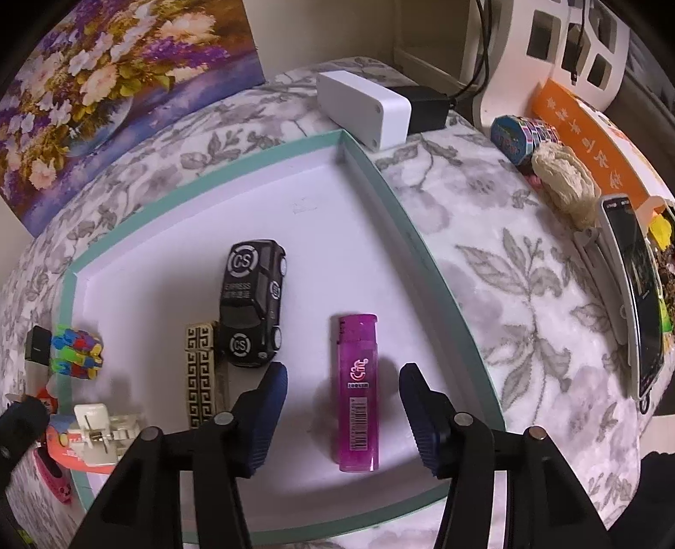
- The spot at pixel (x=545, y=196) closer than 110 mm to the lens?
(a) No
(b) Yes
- a
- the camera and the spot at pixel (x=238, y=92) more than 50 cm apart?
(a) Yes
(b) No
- b
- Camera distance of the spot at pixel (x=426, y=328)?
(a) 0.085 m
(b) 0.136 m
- b
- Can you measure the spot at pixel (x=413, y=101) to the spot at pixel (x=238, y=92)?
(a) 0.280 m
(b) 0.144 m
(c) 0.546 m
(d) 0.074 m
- a
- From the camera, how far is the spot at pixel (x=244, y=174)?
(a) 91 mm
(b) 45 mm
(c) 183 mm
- c
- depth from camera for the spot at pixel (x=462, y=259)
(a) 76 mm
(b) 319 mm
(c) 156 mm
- c
